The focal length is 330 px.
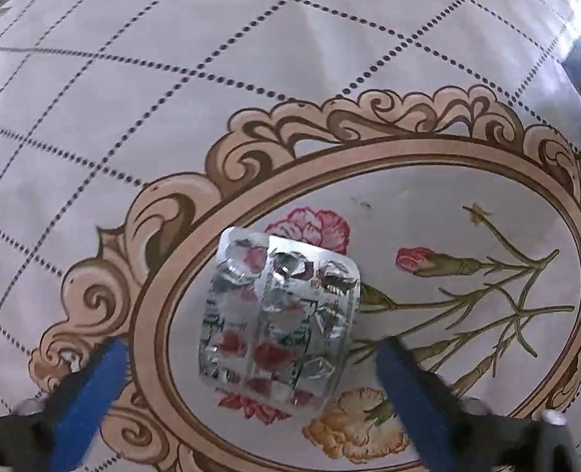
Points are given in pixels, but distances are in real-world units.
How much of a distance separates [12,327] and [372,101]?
26.0 cm

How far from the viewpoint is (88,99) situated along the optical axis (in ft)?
0.505

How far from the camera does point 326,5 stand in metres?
0.151

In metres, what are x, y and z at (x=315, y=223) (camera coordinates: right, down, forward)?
(0.011, -0.005, 0.146)

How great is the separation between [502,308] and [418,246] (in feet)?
0.197

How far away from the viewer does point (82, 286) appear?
151 mm

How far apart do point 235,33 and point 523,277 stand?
0.662 feet

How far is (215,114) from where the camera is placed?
0.498 feet

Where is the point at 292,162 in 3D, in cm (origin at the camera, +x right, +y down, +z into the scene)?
(0.2, -3.4, 14.9)

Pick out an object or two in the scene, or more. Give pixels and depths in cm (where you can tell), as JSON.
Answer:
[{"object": "white checked tablecloth", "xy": [195, 99], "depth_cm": 15.2}, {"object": "silver foil blister pack", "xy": [280, 316]}]

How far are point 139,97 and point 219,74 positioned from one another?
0.046m

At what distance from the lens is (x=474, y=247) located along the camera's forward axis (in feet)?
0.469

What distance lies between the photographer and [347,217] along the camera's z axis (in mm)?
146

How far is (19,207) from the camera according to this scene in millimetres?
154

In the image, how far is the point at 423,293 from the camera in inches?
5.61
